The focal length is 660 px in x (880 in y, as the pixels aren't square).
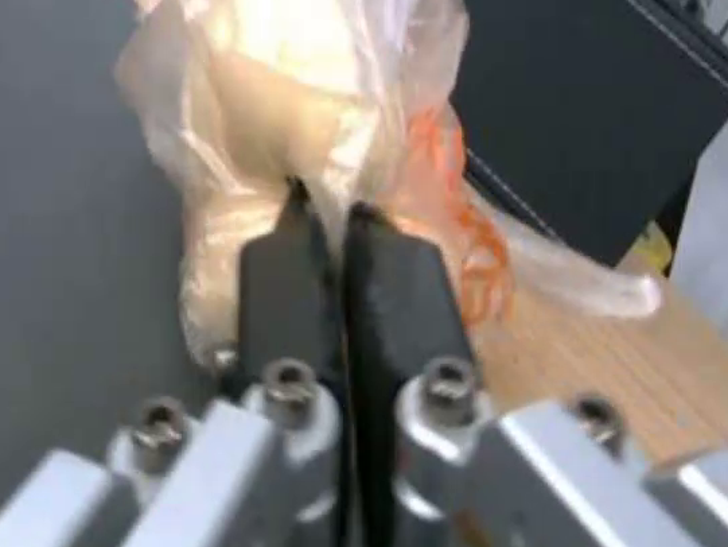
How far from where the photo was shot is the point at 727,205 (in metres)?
2.52

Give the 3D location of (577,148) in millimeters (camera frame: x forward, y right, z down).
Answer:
(303, 93, -42)

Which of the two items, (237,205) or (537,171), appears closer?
(237,205)

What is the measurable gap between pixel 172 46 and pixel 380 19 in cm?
4.4

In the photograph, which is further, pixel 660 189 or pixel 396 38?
pixel 660 189

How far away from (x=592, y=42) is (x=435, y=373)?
229mm

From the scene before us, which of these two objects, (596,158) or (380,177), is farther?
(596,158)

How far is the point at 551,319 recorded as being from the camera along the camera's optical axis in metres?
0.28

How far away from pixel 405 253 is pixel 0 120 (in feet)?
0.35

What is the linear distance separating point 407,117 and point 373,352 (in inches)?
1.96

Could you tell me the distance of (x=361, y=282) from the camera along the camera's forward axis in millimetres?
117

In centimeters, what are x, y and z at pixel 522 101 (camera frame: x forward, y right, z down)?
(30.5, 7.0, -5.8)

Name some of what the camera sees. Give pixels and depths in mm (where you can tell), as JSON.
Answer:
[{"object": "small knotted clear bag", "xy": [295, 90]}, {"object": "black rectangular box", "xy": [537, 10], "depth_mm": 293}]

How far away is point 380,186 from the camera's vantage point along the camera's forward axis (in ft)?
0.44

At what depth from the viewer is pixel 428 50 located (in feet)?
0.49

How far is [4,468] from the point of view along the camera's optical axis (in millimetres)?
108

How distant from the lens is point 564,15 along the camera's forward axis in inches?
11.42

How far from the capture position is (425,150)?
0.490 feet
